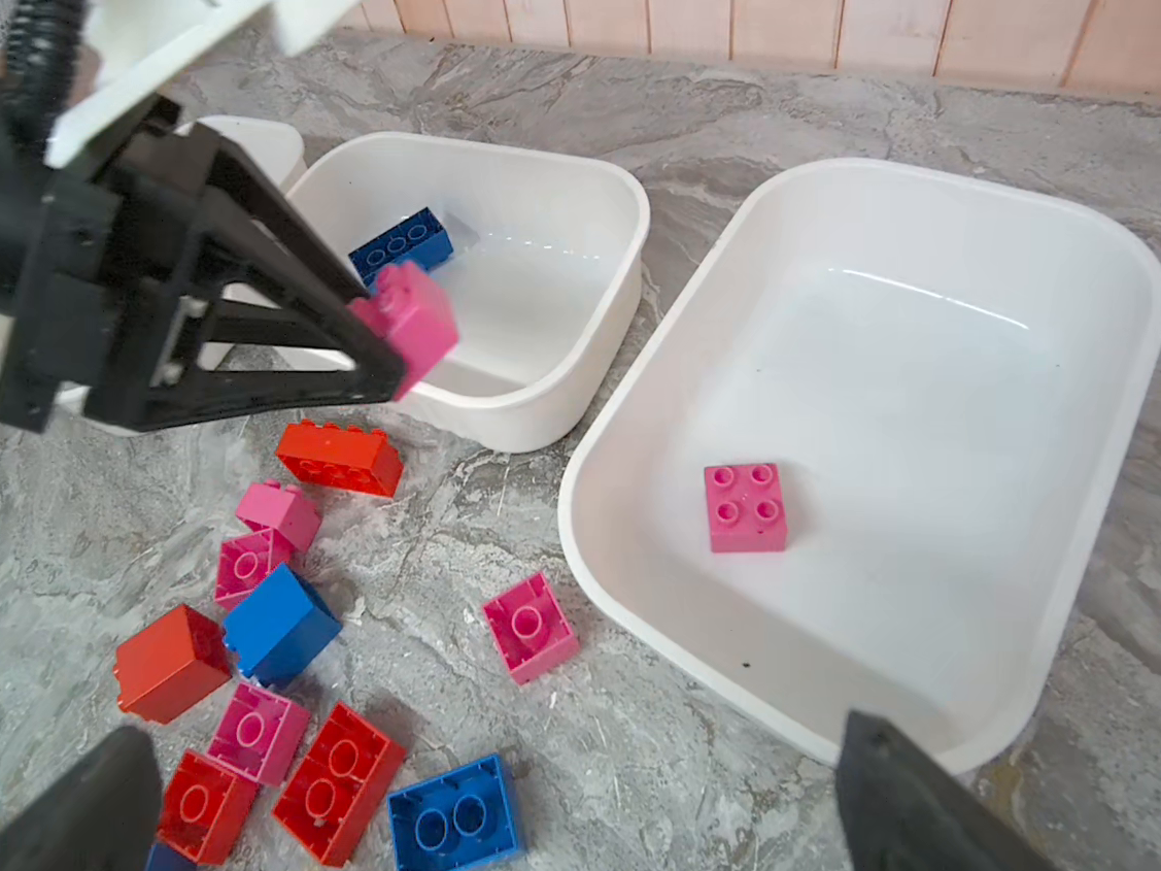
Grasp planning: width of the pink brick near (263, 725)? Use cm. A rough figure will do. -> 4 centimeters
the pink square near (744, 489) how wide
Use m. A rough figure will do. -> 0.03 meters
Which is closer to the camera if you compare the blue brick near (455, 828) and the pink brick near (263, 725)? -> The blue brick
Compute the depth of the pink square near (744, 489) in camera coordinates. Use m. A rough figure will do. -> 0.31 meters
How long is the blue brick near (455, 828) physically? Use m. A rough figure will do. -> 0.05 meters
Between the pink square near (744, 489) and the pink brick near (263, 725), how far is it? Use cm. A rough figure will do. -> 24 centimeters
